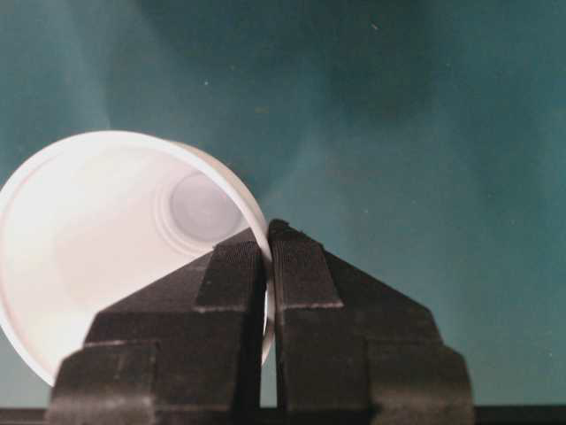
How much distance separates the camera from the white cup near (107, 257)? Around 171 mm
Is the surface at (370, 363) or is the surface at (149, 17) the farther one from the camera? The surface at (149, 17)
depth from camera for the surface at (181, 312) Around 89 mm
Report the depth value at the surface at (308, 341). Around 84 mm
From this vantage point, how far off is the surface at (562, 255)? Around 241 mm
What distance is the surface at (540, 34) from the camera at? Around 217 mm
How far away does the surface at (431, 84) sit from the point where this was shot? Around 219 mm
